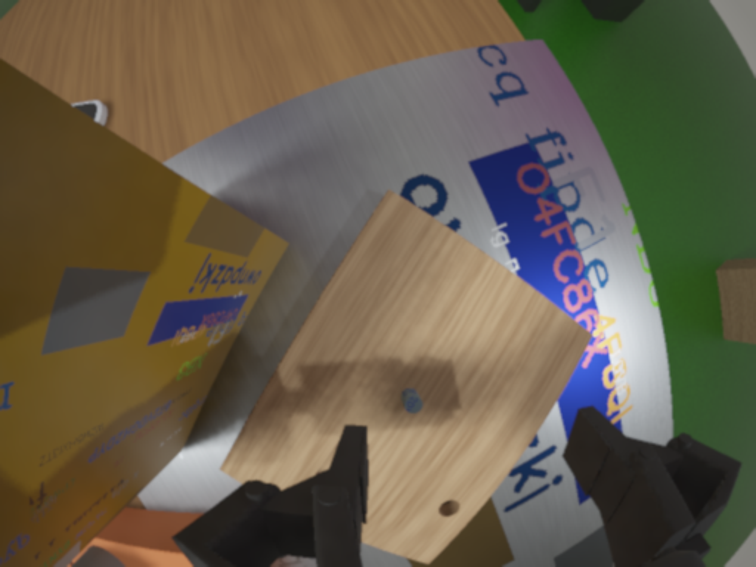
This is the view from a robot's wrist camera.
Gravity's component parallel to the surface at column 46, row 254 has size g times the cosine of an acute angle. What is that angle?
0°.

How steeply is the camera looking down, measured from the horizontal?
86°.

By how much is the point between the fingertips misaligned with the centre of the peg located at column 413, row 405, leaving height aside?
1.4 cm.

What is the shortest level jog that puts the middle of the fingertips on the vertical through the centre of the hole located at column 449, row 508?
5.2 cm.

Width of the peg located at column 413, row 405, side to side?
0.6 cm.

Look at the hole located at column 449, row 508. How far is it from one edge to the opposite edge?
1.0 cm.

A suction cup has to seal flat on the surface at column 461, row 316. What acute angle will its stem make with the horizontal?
90°.

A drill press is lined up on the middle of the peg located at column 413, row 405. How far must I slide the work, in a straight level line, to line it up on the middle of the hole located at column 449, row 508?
5.9 cm.

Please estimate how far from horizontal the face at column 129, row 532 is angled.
90°.

